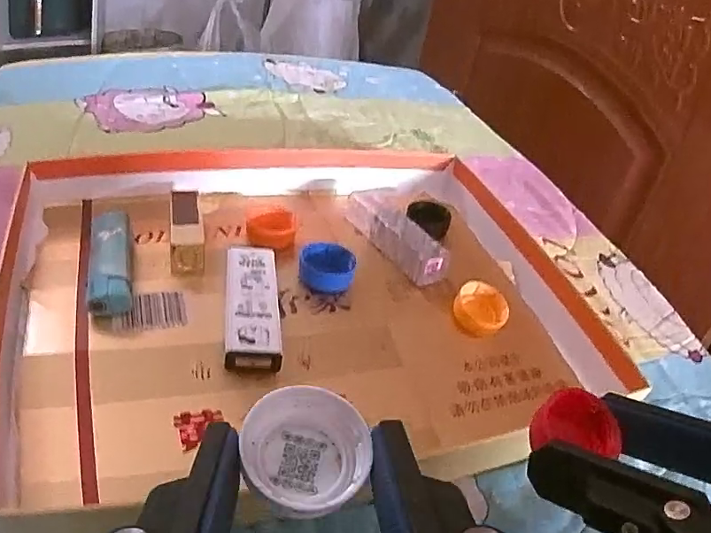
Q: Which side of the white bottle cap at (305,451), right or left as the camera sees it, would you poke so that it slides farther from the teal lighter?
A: Left.
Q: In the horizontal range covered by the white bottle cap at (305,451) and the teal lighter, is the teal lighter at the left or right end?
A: Left.
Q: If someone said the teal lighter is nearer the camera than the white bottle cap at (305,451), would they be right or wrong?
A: Wrong.
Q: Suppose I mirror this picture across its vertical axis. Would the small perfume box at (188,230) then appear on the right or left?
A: Right.
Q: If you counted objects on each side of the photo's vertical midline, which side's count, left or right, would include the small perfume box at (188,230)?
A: Left.
